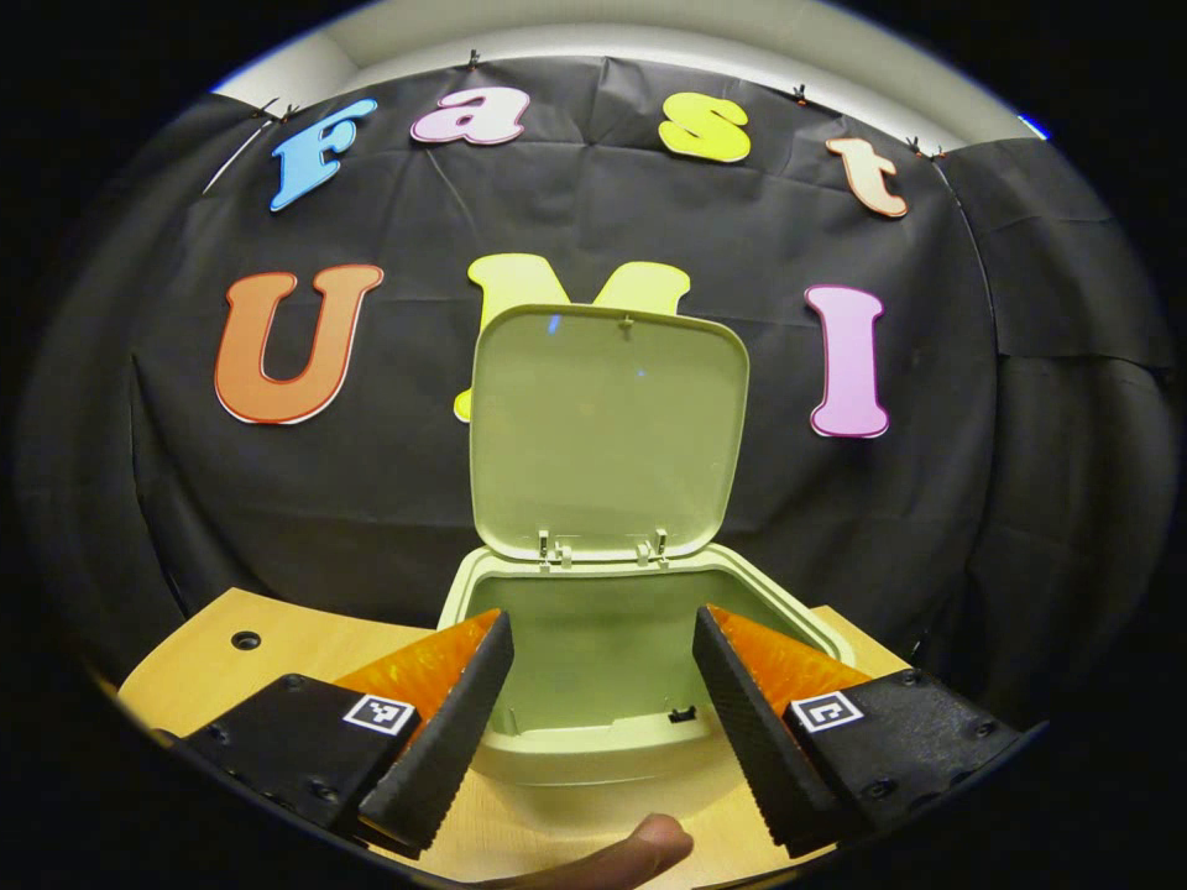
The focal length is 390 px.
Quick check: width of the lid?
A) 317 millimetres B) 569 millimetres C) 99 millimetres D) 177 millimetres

D

